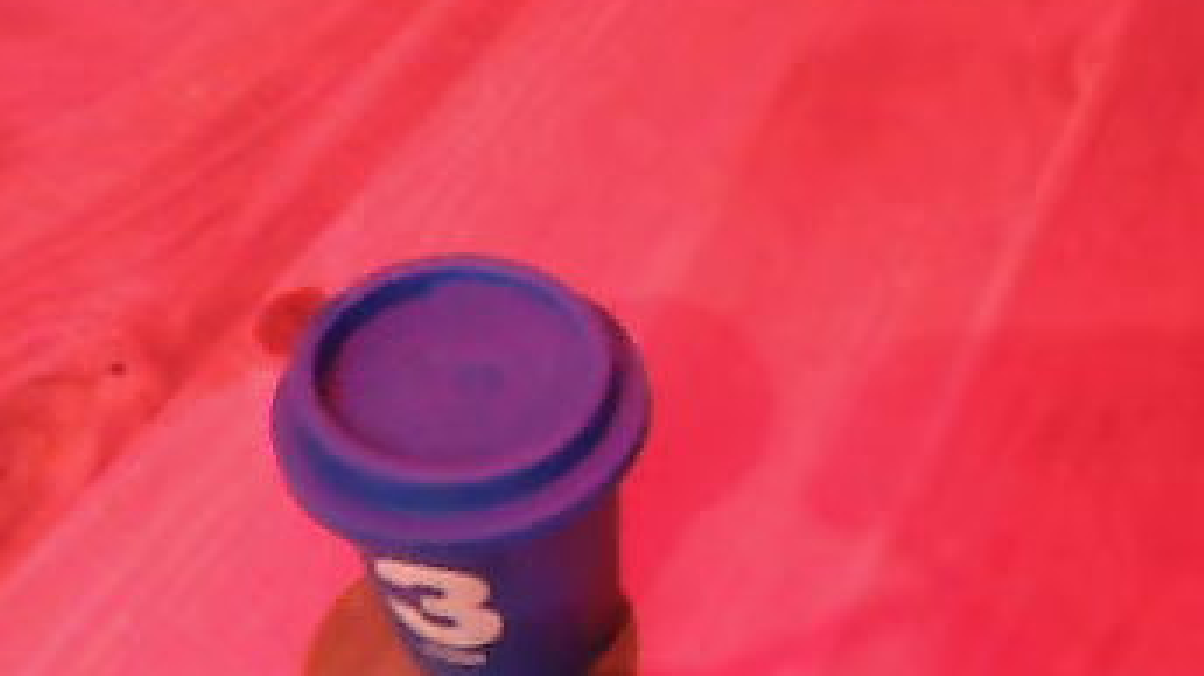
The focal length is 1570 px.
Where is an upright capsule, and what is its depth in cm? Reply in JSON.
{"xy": [467, 467], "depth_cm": 14.5}
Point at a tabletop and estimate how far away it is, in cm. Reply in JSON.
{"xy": [1093, 141], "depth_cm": 24.8}
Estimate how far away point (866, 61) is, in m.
0.26
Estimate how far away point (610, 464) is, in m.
0.15
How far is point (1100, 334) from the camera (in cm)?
21.8
